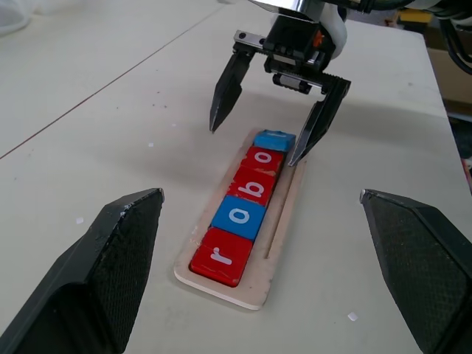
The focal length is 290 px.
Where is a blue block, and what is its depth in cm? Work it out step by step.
Location: (238, 217)
Endpoints: (218, 208), (260, 224)
Apparent size = √((260 − 218)² + (224 − 208)²) = 45 px
Actual size ≈ 3.2 cm
Distance = focal length × actual size ÷ apparent size = 290 × 3.2 ÷ 45 = 20.6 cm
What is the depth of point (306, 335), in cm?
16.2
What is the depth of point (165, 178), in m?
0.24
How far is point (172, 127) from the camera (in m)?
0.29
